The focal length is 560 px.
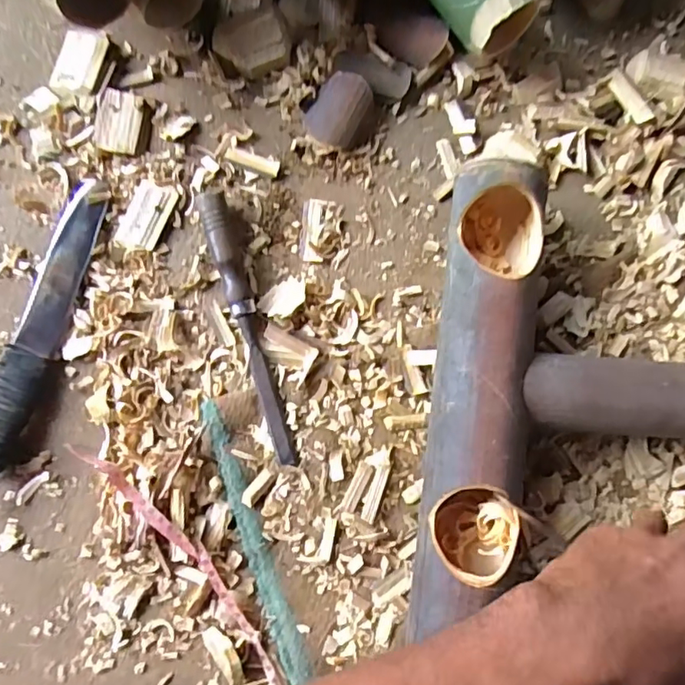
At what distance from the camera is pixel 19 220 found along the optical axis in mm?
481

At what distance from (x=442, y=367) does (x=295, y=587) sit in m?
0.216

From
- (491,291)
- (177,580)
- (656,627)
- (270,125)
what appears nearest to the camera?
(656,627)

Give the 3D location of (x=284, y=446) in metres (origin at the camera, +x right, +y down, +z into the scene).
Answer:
(-0.048, 0.086, 0.465)

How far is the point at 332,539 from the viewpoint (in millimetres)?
464

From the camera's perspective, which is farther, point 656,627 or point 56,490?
point 56,490

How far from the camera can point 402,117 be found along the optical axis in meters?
0.512

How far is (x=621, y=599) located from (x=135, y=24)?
57.9cm

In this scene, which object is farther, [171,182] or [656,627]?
[171,182]

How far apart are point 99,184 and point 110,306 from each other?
10.8cm

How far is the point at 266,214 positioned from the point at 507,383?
0.825 ft

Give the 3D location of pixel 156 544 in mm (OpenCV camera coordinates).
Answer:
(-152, 165, 459)

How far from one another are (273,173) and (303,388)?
19.3 cm

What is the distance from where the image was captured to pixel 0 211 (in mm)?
483

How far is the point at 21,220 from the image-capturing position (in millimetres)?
481

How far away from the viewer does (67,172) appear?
1.598ft

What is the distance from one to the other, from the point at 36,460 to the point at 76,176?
24.3 cm

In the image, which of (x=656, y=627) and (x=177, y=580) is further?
(x=177, y=580)

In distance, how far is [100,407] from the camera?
18.34 inches

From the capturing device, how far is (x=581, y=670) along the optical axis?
253 millimetres

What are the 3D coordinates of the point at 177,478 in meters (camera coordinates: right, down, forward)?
(-0.134, 0.110, 0.456)

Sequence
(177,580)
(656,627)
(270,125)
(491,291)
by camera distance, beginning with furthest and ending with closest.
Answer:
(270,125)
(177,580)
(491,291)
(656,627)

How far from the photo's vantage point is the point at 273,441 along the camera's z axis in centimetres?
46.9
